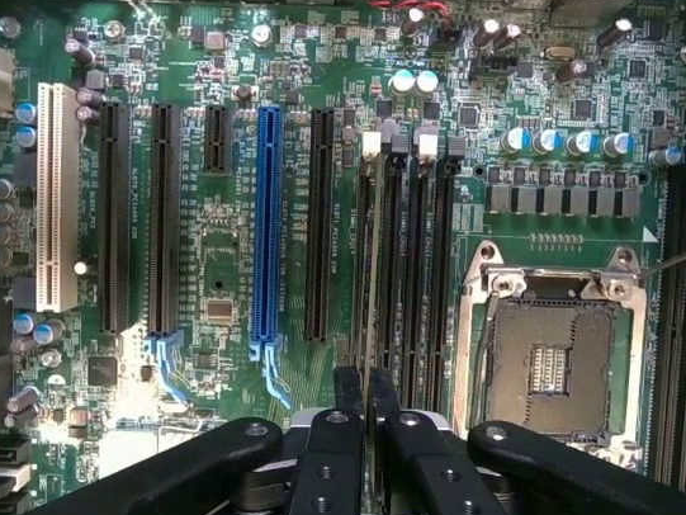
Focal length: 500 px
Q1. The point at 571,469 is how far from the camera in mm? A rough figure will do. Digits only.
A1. 92

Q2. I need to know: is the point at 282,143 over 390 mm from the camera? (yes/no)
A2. no

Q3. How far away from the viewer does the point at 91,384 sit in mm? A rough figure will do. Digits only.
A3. 197

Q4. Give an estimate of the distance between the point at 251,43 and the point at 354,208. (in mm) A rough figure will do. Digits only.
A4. 76

